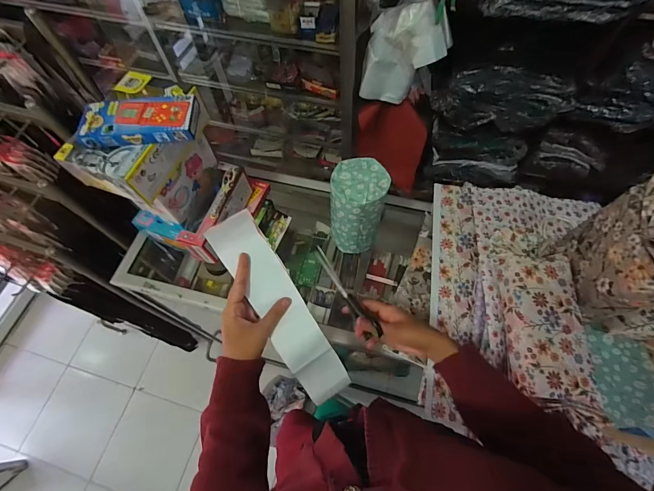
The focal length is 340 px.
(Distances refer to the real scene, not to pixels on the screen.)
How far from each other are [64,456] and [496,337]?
2047 mm

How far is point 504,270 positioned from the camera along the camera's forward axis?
0.653 meters

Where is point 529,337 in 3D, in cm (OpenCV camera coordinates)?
(34.7, 15.7, 57.7)

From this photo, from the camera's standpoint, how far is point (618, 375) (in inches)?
24.34

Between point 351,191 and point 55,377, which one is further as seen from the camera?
point 55,377

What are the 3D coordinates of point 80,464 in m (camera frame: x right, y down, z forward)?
(-1.211, 1.075, 1.656)

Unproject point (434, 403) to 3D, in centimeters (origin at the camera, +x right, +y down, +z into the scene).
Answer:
(19.1, 28.1, 60.1)

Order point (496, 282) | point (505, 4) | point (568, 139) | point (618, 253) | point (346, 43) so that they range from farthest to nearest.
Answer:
point (568, 139)
point (346, 43)
point (505, 4)
point (496, 282)
point (618, 253)

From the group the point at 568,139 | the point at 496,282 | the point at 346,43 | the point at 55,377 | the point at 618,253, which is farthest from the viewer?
the point at 55,377

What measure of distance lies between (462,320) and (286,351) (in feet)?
1.362

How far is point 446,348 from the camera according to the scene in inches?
17.25

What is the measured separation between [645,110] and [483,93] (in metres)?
0.461

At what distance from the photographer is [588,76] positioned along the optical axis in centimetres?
97.8

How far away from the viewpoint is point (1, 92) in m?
0.685

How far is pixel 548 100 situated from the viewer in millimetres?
1059

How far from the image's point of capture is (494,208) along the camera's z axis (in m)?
0.761

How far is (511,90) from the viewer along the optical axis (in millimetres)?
1061

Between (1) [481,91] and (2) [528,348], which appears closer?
(2) [528,348]

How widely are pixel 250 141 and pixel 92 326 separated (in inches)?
51.88

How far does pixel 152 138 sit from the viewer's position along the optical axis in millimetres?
515

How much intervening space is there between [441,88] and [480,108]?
148mm

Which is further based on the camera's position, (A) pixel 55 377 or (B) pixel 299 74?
(A) pixel 55 377

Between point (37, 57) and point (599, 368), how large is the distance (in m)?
1.213
